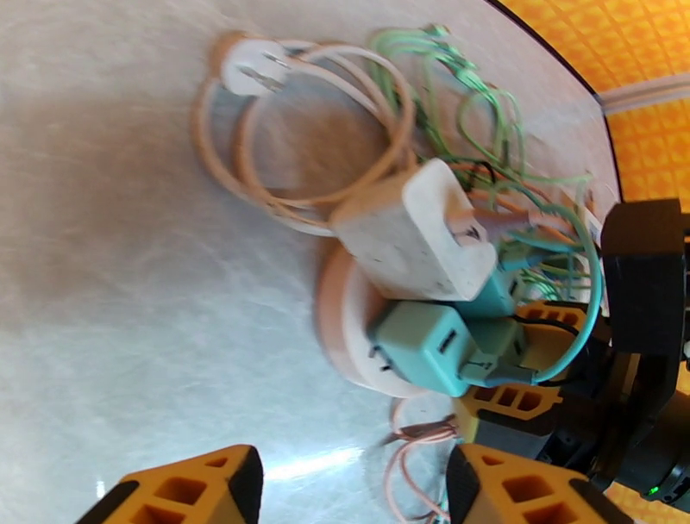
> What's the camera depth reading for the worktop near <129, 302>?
14.9 centimetres
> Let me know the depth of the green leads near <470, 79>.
27.4 centimetres
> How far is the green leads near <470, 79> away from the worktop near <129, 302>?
31.1 centimetres
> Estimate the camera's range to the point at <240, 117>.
18.0 centimetres
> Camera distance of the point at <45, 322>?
12.4 centimetres
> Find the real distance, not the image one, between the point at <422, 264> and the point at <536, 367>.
10.3 centimetres
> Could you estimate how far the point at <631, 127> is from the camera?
53.1 centimetres
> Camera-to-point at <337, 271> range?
19.0 centimetres
